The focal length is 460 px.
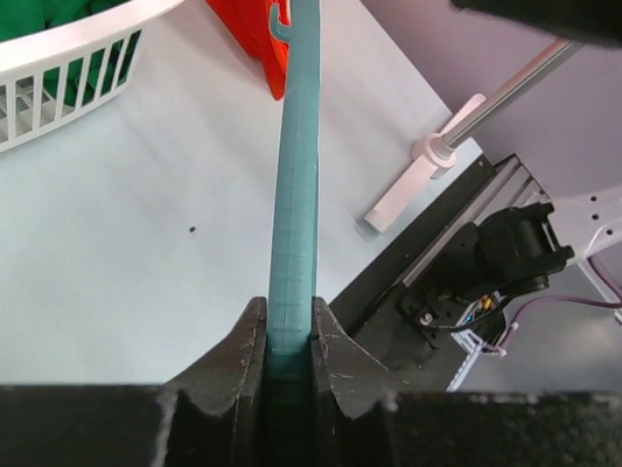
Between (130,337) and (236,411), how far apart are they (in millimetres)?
343

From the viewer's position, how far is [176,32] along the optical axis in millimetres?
528

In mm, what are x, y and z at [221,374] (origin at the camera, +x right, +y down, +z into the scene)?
(-17, 26, 83)

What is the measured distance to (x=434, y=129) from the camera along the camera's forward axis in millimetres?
703

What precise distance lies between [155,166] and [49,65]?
0.523ft

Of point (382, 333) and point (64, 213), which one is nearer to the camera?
point (64, 213)

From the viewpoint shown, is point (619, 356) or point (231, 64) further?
point (619, 356)

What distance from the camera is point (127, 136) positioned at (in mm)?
442

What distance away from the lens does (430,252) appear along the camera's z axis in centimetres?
57.9

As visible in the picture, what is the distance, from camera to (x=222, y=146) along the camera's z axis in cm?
49.4

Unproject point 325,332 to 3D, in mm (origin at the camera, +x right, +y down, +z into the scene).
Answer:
(3, 24, 109)

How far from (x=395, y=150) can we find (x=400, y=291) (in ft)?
0.692

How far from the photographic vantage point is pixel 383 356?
0.480 m

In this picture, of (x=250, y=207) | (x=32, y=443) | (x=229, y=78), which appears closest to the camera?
(x=32, y=443)

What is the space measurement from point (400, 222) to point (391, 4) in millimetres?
406

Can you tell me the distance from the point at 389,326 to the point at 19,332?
0.351 metres

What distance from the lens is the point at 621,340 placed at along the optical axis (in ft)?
2.335

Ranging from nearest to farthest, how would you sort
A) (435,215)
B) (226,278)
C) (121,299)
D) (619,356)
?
(121,299) → (226,278) → (435,215) → (619,356)

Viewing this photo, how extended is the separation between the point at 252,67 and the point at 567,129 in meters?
0.486

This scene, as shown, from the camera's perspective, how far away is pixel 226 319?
41.6 centimetres

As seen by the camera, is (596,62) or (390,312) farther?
(596,62)

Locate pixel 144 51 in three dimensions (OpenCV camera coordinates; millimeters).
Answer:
(-181, -197, 494)

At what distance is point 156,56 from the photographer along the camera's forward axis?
500 millimetres
